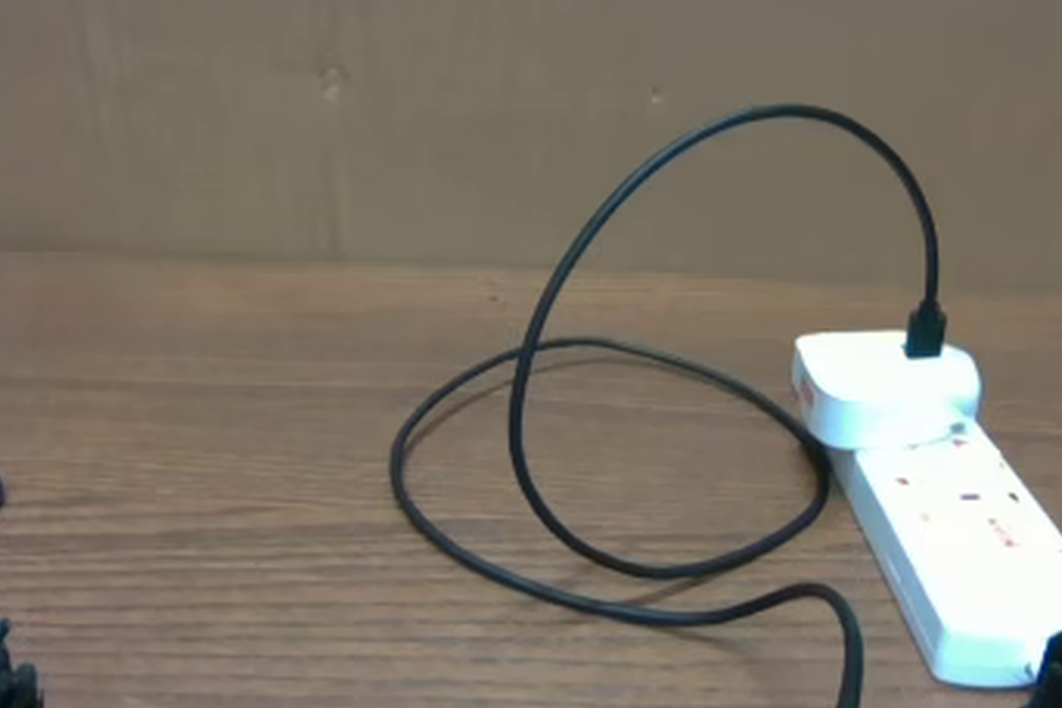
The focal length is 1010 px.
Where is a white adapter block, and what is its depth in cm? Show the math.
Location: (880, 395)
Edge pixels: (796, 391), (979, 391)
Apparent size = 979 − 796 = 183 px
True size ≈ 7.1 cm
Depth = focal length × true size ÷ apparent size = 1010 × 7.1 ÷ 183 = 39.2 cm
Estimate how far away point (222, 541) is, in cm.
39.4
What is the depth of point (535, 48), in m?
0.57
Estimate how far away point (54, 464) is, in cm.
44.0
